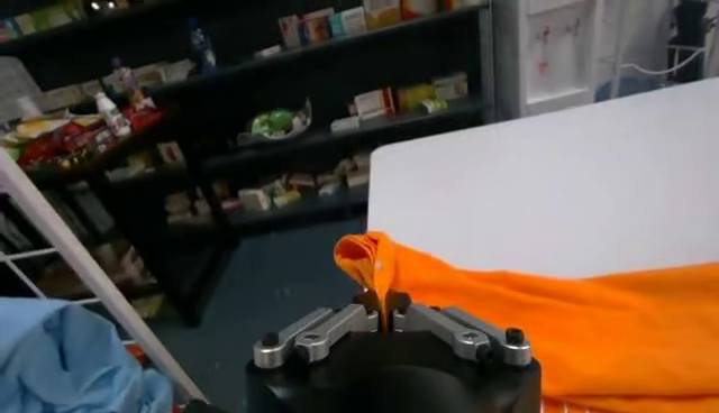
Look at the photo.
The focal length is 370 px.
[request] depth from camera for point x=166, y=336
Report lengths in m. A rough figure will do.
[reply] 1.58 m
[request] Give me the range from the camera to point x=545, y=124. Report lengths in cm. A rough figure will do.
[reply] 55 cm
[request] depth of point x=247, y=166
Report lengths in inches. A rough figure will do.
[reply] 79 in
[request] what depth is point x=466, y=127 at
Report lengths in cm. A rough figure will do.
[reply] 177 cm
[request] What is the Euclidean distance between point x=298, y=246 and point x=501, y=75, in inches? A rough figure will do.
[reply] 48 in
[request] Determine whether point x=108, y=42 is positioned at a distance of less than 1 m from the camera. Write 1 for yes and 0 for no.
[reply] 0
